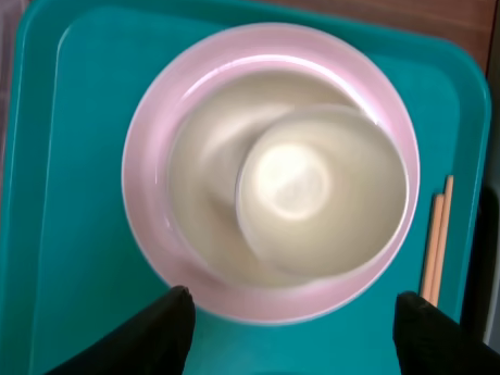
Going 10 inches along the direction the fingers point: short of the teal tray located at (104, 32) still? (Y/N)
N
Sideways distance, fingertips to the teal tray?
left: 4.6 inches
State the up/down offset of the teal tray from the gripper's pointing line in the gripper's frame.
up: 2.3 inches
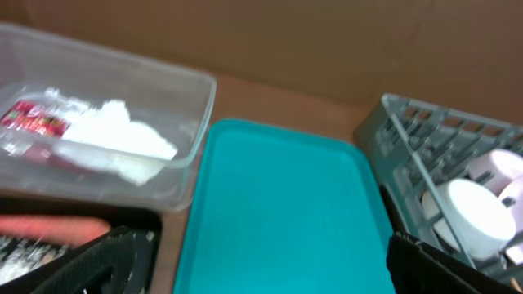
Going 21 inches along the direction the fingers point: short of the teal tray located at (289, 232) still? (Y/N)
N
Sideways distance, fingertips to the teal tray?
right: 1.5 inches
